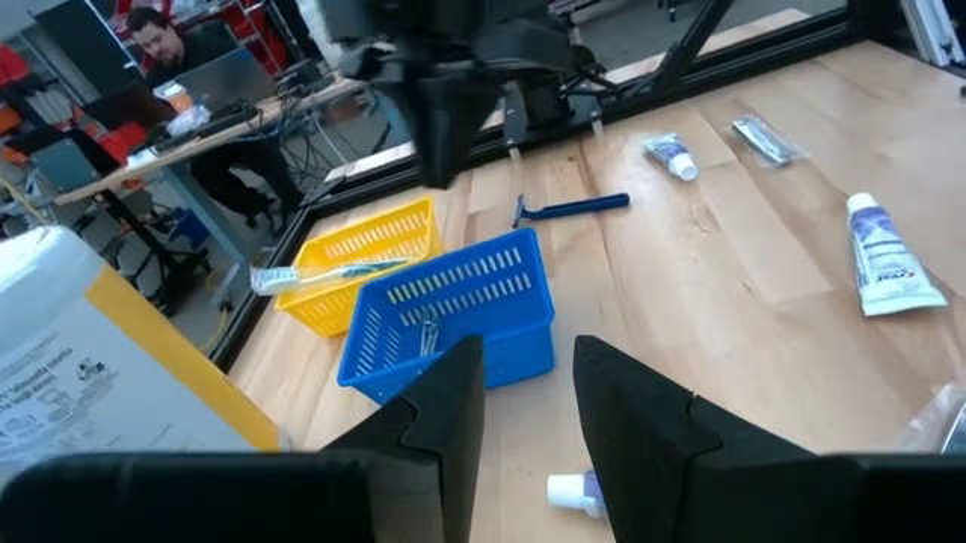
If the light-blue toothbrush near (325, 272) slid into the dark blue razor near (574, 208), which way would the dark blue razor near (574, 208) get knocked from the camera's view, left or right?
right

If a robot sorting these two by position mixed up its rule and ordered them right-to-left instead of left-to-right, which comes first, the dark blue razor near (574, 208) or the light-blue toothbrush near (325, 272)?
the dark blue razor

